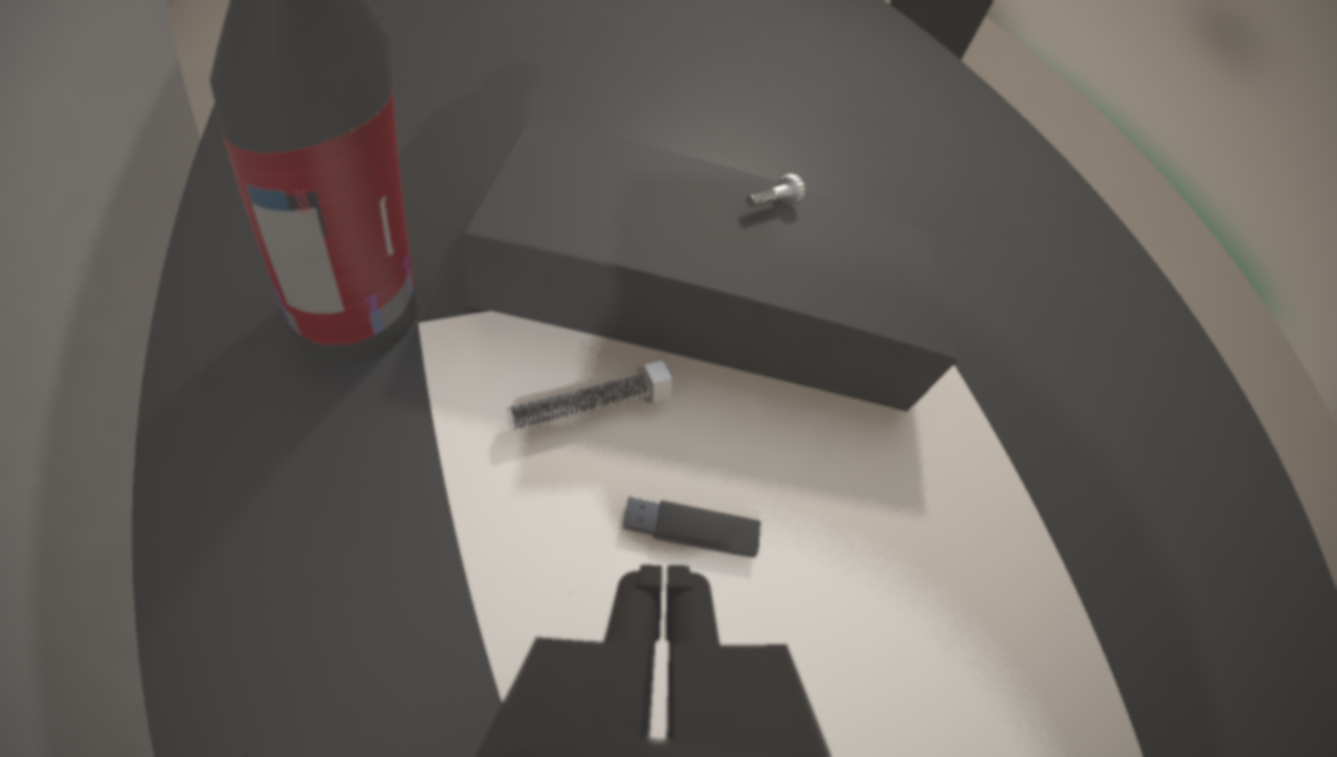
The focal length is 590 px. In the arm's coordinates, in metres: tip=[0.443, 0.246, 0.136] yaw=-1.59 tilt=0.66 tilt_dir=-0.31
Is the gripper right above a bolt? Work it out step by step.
Bolt: pixel (590, 399)
Where the gripper would land if lowered vertically: (634, 622)
Error right in the picture ≈ -0.023 m
Error up in the picture ≈ 0.083 m
Picture right, in the arm's axes = (cos(yaw), sin(yaw)) = (cos(-1.59), sin(-1.59)) = (-0.019, -1.000)
Picture up, in the arm's axes = (-sin(yaw), cos(yaw)) = (1.000, -0.019)
Move = error right × picture right + error up × picture up = -0.023 × (-0.019, -1.000) + 0.083 × (1.000, -0.019) = (0.083, 0.021) m
Target = tip + move = (0.443, 0.246) + (0.083, 0.021) = (0.526, 0.267) m
Length of the move = √(0.083² + 0.021²) = 0.086 m
Lined up (within 0.02 m)? 0.086 ≥ 0.02, so no
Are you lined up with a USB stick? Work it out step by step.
USB stick: pixel (694, 527)
Where the gripper would land if lowered vertically: (634, 622)
Error right in the picture ≈ 0.020 m
Error up in the picture ≈ 0.035 m
Picture right, in the arm's axes = (cos(yaw), sin(yaw)) = (cos(-1.59), sin(-1.59)) = (-0.019, -1.000)
Picture up, in the arm's axes = (-sin(yaw), cos(yaw)) = (1.000, -0.019)
Move = error right × picture right + error up × picture up = 0.020 × (-0.019, -1.000) + 0.035 × (1.000, -0.019) = (0.035, -0.021) m
Target = tip + move = (0.443, 0.246) + (0.035, -0.021) = (0.478, 0.225) m
Length of the move = √(0.035² + (-0.021)²) = 0.041 m
Lined up (within 0.02 m)? 0.041 ≥ 0.02, so no
